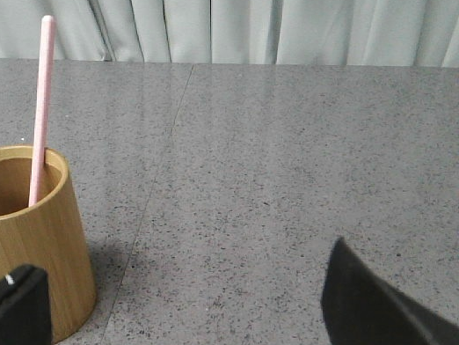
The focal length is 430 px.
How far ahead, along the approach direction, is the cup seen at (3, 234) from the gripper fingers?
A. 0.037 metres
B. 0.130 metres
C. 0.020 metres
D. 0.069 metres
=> B
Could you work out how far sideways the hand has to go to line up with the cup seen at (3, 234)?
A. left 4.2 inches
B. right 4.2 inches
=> A
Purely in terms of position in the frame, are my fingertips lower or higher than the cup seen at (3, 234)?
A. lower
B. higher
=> A
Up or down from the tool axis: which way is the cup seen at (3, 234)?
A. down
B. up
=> A
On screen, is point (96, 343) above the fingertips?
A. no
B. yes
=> A
